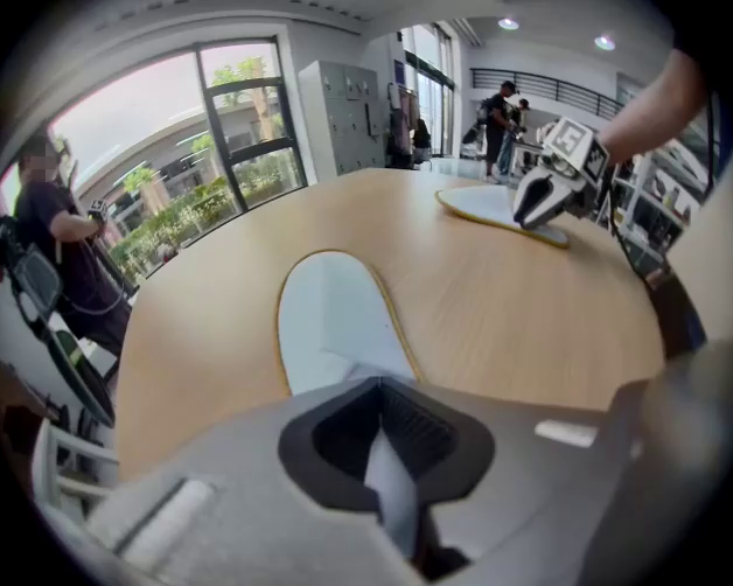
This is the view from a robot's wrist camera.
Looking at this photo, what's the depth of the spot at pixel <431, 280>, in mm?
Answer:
Around 183 millimeters
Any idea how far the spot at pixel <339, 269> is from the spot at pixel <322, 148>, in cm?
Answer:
Around 219.0 centimeters
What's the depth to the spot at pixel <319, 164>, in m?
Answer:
Around 1.794 meters
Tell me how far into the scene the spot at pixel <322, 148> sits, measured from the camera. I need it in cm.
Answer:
Around 161.2 centimeters
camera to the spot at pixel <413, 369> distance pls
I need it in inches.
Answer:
Around 4.8 inches
